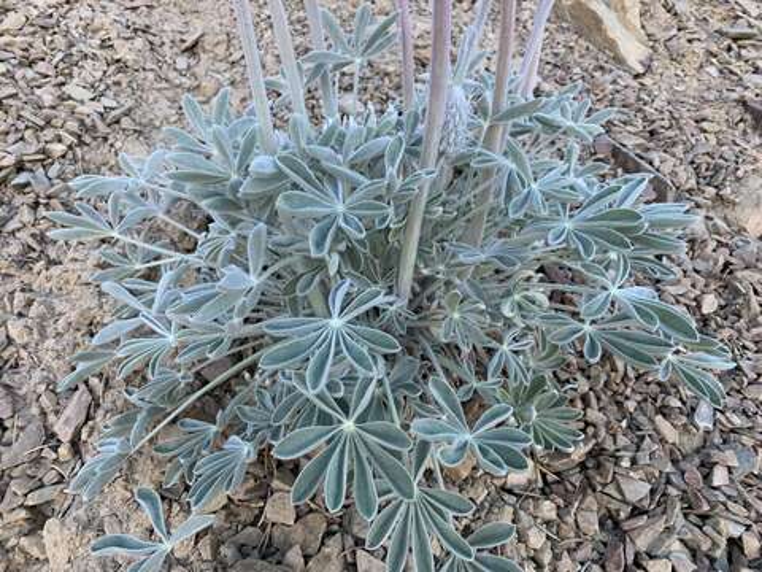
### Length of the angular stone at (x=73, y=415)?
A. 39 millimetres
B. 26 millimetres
A.

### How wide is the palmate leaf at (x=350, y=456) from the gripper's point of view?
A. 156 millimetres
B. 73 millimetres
B.

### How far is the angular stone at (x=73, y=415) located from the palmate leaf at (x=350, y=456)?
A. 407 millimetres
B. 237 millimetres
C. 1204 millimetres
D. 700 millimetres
B.

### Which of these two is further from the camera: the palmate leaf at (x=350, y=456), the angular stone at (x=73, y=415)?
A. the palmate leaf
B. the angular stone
B.

